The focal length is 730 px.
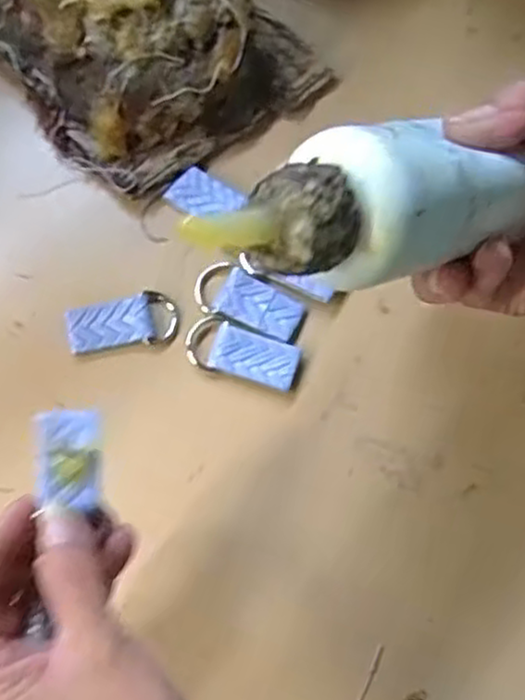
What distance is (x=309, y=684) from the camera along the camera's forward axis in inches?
11.67

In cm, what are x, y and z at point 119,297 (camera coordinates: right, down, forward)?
(-6.5, -2.3, 32.9)

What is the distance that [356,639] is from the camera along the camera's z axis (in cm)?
30.3

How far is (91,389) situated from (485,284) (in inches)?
6.46

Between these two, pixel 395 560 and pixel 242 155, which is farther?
pixel 242 155

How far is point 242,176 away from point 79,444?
16.9 cm

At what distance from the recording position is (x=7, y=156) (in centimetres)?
34.9

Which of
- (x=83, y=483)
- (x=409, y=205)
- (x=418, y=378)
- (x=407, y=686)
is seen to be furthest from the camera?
(x=418, y=378)

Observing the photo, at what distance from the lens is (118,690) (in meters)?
0.193

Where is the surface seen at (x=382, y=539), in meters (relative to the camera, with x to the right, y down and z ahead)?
(0.050, 0.081, 0.315)

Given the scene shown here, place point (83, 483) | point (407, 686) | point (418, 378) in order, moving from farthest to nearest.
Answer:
1. point (418, 378)
2. point (407, 686)
3. point (83, 483)

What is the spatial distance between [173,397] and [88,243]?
0.275ft

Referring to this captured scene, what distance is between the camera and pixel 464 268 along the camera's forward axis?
251mm

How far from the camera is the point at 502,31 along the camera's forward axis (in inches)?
15.50

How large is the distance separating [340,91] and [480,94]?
71 millimetres

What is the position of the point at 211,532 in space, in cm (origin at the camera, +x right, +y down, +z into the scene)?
(-2.3, 8.0, 31.2)

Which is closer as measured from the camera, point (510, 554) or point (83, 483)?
point (83, 483)

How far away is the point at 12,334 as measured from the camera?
320mm

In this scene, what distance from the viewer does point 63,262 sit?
1.096ft

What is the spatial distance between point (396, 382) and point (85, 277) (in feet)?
0.483

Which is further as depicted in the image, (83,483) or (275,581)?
(275,581)

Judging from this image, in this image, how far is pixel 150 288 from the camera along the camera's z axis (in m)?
0.334

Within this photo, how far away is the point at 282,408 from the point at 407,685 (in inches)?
4.91
